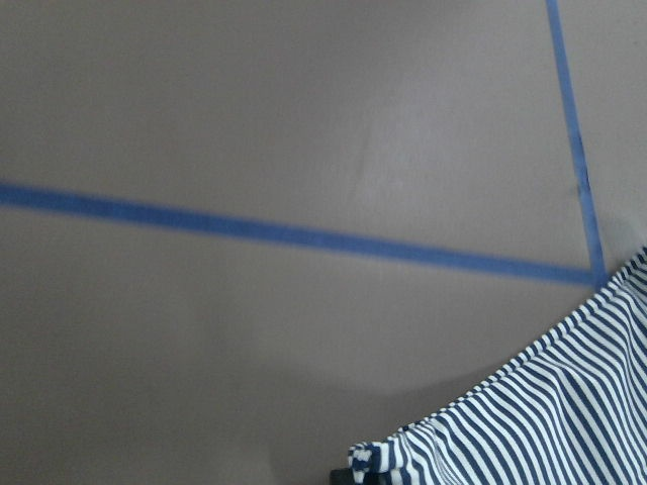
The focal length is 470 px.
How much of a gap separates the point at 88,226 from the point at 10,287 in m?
0.043

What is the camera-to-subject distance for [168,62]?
0.879ft

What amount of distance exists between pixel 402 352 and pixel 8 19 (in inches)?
11.07

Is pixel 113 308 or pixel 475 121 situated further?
pixel 475 121

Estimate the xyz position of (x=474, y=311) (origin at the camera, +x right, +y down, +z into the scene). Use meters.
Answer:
(0.087, 0.039, 0.273)

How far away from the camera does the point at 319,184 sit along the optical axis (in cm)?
27.1

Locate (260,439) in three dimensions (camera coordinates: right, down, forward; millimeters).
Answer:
(-30, 91, 220)

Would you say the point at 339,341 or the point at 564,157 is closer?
the point at 339,341

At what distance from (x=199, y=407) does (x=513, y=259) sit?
20.1cm

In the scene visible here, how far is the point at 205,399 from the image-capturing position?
22.1 centimetres

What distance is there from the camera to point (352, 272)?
0.262 m

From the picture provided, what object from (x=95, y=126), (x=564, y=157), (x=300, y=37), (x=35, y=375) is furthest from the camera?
(x=564, y=157)

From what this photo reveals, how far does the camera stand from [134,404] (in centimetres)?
21.3

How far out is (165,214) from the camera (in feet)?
0.788

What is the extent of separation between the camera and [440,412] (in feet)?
0.800

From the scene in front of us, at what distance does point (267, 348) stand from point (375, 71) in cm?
19.3

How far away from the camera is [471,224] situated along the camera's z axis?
294 millimetres

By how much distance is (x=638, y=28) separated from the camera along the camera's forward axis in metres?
0.407

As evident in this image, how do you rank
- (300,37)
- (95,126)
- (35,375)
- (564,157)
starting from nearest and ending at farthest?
(35,375)
(95,126)
(300,37)
(564,157)

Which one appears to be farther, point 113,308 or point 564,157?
point 564,157

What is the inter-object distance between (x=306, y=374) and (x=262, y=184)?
0.105 metres

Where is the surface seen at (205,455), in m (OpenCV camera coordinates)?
(-0.053, 0.095, 0.212)

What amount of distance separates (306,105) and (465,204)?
11.7cm
